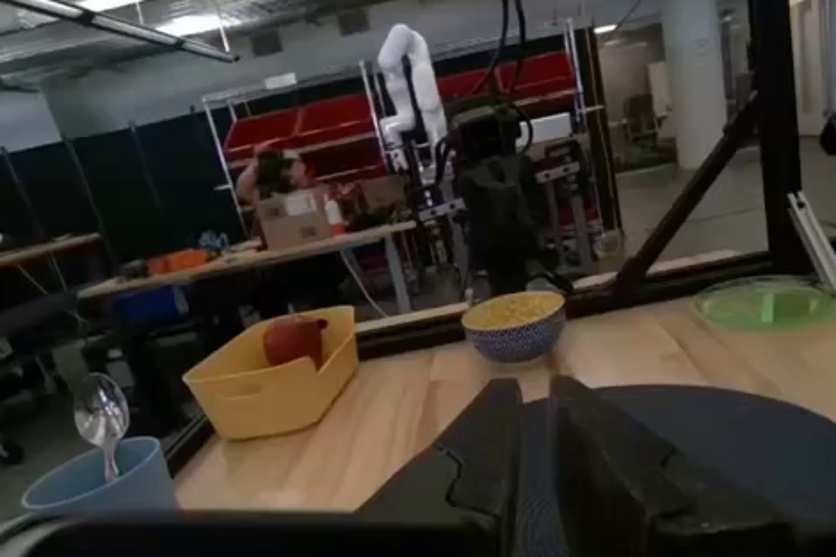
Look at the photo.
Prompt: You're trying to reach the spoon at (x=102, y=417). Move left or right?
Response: left

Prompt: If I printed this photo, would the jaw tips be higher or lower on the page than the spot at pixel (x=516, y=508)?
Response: higher

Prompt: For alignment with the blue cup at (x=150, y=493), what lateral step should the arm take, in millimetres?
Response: 232 mm left

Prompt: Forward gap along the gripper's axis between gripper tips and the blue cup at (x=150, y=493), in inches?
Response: 8.2 in

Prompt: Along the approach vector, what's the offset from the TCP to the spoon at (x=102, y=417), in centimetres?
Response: 25.3 cm

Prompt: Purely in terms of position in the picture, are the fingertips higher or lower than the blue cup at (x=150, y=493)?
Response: higher

